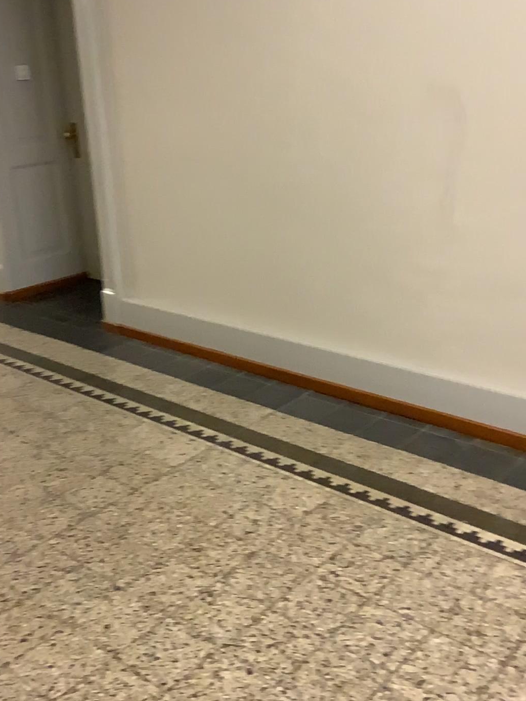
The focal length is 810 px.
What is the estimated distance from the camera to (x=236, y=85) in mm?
3574

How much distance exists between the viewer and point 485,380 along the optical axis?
321 cm

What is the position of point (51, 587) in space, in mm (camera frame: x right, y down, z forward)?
(-635, 712, 2490)

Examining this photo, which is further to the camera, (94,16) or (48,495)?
(94,16)

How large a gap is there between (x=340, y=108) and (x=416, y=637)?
2027 millimetres

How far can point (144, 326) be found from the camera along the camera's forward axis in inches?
174

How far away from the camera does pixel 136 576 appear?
99.6 inches

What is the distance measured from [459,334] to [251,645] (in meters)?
1.54

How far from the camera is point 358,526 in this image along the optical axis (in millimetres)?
2732

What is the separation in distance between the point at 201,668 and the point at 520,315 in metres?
1.71

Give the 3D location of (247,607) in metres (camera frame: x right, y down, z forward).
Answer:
(-0.04, 0.73, 2.38)

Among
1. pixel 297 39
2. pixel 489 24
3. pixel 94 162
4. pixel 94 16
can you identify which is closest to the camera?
pixel 489 24

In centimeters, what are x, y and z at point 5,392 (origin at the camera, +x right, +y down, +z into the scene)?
(-124, 20, 390)

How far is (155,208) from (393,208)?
144 centimetres

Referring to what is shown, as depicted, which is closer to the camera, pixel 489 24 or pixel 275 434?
pixel 489 24

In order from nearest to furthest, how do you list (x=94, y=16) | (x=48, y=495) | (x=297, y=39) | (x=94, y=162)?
(x=48, y=495) < (x=297, y=39) < (x=94, y=16) < (x=94, y=162)

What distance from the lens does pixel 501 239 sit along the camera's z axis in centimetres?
300

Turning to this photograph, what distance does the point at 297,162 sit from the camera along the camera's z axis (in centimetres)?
348

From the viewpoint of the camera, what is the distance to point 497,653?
2172mm

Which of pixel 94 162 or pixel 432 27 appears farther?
pixel 94 162

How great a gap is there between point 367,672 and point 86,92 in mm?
3194

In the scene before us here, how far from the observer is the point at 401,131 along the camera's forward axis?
10.2 ft

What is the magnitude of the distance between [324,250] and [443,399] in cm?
81
